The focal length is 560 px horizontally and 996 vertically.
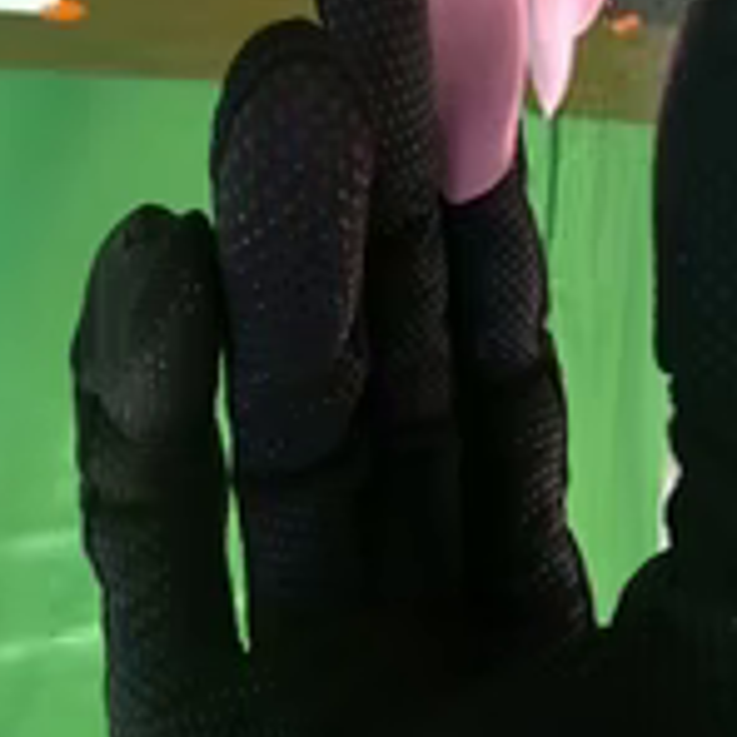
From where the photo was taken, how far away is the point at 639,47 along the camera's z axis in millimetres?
313

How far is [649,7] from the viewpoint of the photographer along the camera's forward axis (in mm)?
274

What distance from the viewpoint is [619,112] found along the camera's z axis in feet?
1.376

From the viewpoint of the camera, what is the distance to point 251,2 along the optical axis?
0.866ft

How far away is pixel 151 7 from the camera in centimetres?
26.1

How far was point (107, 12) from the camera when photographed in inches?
10.39

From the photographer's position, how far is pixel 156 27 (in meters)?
0.280
